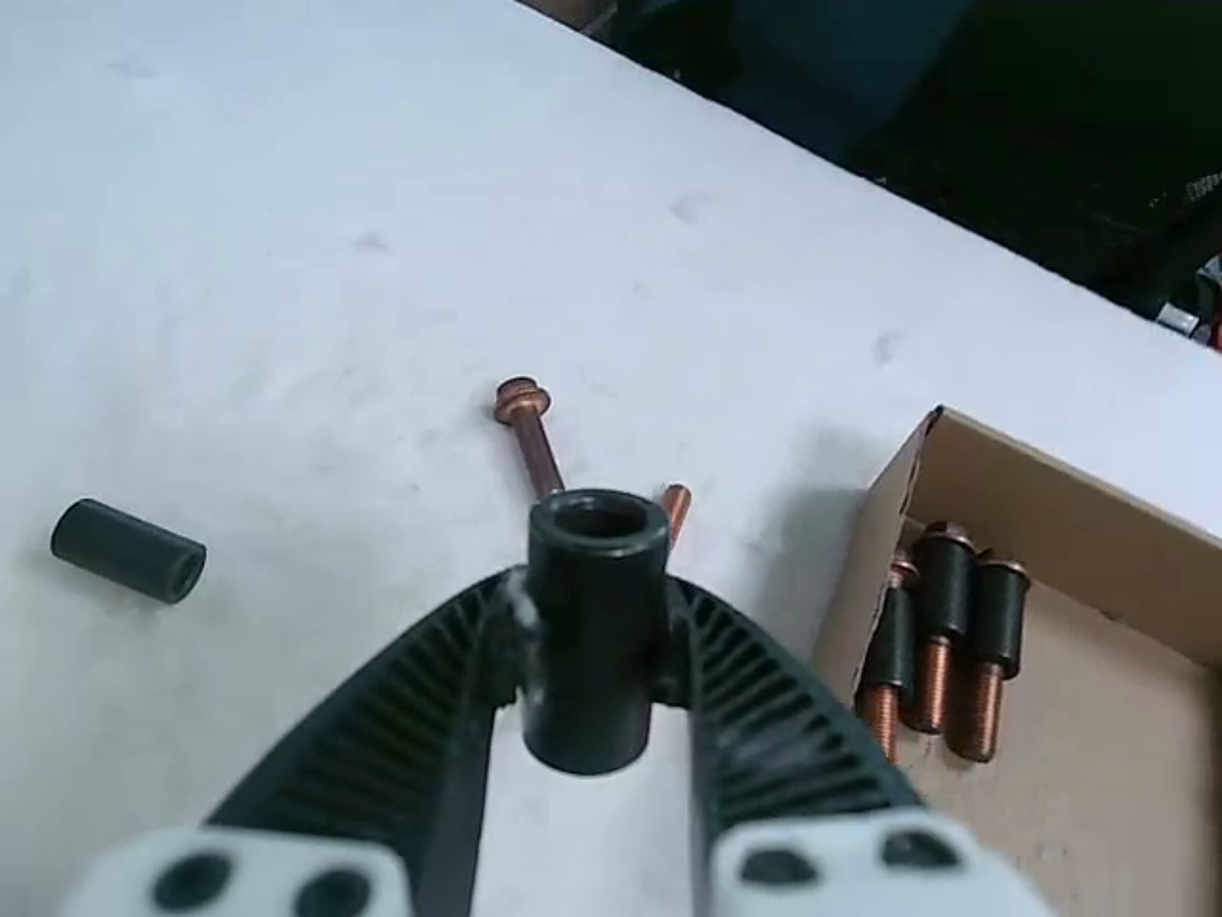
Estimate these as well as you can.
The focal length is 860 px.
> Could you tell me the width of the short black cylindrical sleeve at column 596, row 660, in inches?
Probably around 0.8 inches.
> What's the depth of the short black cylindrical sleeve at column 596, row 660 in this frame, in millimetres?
About 116 millimetres from the camera.
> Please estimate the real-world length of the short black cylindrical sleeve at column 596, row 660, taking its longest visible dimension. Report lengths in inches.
Maybe 1.6 inches.
